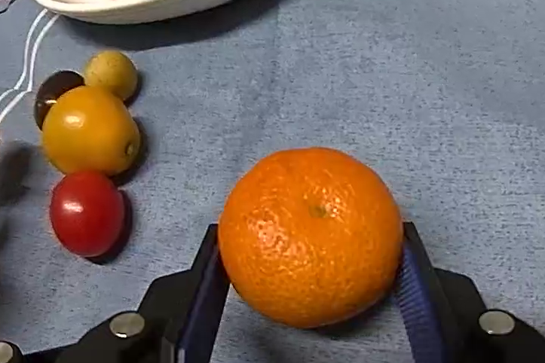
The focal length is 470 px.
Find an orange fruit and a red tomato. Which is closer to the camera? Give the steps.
Orange fruit: at (310, 224), depth ≈ 9.8 cm
Red tomato: at (87, 210), depth ≈ 14.1 cm
Depths: 9.8 < 14.1
Closer to the camera: orange fruit
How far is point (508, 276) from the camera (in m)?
0.121
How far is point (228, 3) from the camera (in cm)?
22.6
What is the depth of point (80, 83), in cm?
19.6
